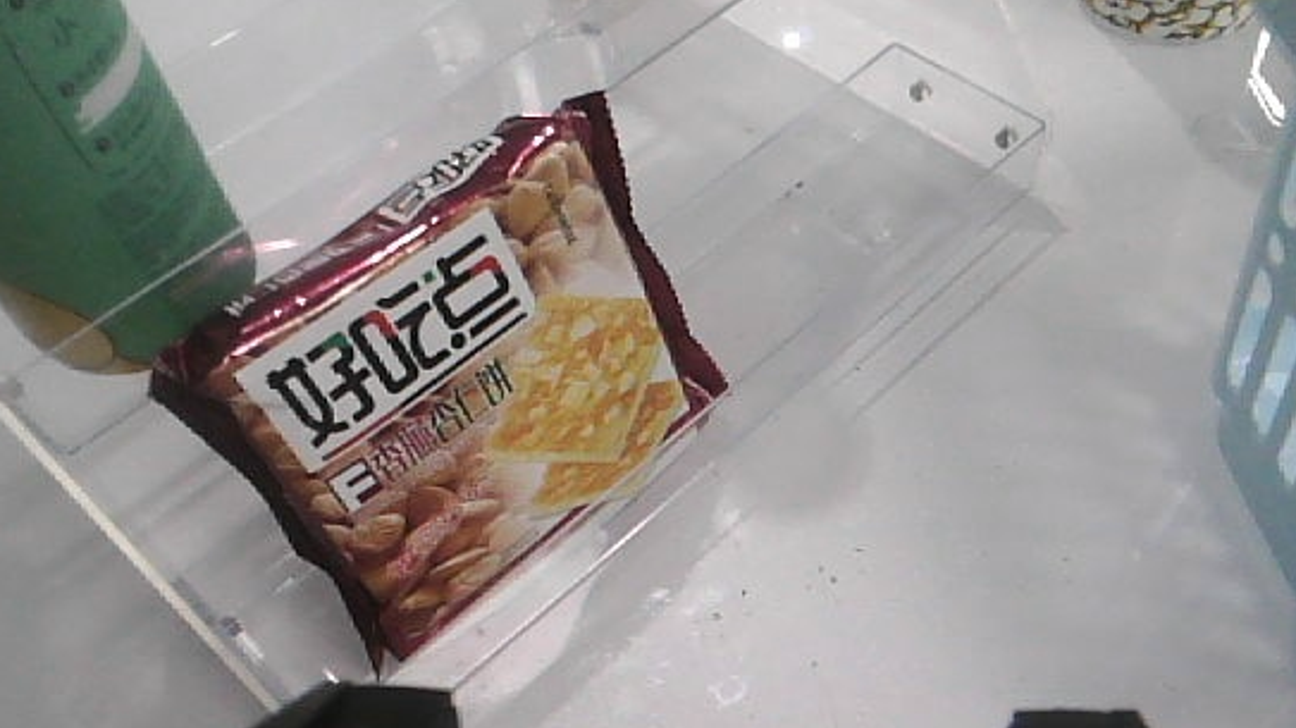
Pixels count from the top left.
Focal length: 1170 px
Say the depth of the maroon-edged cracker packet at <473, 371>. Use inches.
Approximately 13.0 in.
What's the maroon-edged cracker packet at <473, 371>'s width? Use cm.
Approximately 13.5 cm.
